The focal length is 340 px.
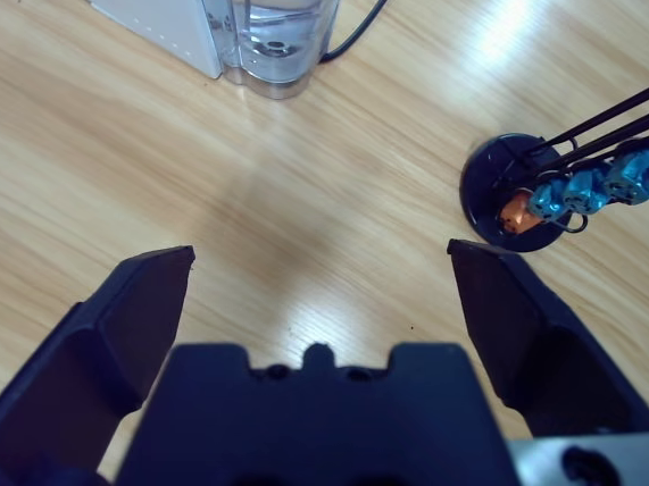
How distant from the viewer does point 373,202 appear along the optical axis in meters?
0.306

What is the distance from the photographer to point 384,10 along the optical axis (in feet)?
1.071

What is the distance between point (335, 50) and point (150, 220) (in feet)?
0.720

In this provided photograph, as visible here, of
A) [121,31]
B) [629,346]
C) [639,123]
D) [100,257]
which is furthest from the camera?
[629,346]

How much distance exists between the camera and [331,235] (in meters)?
0.298

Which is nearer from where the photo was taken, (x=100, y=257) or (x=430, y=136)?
(x=100, y=257)

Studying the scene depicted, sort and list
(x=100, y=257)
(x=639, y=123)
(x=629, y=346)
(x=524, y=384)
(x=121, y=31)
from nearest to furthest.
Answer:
(x=524, y=384)
(x=639, y=123)
(x=100, y=257)
(x=121, y=31)
(x=629, y=346)

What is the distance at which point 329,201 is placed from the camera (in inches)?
11.86

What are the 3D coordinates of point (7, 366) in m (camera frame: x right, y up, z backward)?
(-0.250, -0.097, -0.254)

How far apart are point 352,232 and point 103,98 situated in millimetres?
237

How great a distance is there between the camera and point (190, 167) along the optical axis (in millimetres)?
289

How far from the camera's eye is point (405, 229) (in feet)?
1.008

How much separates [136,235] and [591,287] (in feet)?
1.373

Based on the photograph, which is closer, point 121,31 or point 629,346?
point 121,31

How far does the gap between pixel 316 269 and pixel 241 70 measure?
0.566 feet

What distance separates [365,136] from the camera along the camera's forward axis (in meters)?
0.312

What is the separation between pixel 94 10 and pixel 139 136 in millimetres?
118

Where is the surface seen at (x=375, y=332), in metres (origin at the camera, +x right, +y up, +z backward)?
(0.045, -0.079, -0.293)

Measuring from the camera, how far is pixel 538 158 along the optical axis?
0.314 metres

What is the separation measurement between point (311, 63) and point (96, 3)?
0.188 metres

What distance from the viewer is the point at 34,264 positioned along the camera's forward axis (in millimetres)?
265

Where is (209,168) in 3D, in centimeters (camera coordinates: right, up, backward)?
(-9.7, 6.3, -29.1)

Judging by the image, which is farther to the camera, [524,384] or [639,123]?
[639,123]
